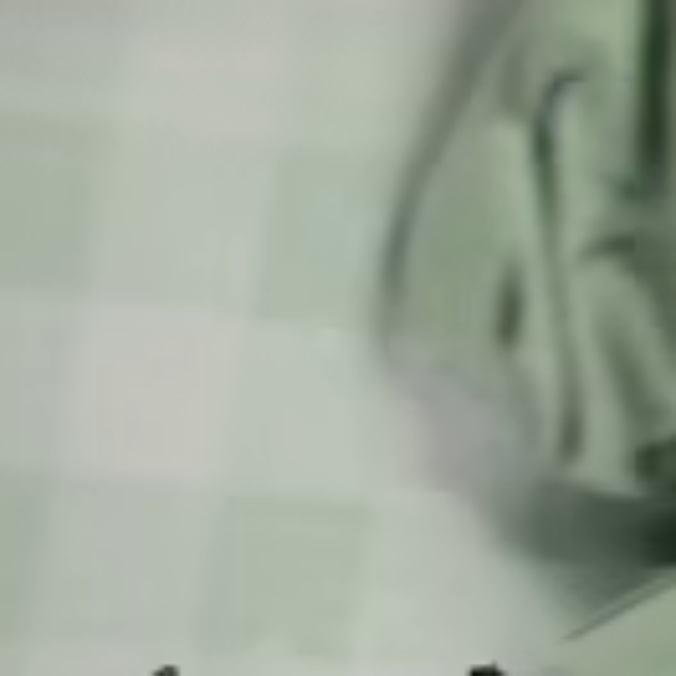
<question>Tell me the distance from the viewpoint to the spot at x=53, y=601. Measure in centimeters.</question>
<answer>30.7 cm</answer>
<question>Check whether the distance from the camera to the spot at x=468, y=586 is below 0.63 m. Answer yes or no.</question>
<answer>Yes</answer>
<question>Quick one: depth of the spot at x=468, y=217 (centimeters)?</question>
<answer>30.6 cm</answer>
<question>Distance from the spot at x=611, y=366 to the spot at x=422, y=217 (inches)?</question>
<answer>2.4 in</answer>
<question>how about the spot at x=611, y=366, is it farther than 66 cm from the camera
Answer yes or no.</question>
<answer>No</answer>
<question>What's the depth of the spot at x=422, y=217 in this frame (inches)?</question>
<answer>12.2 in</answer>
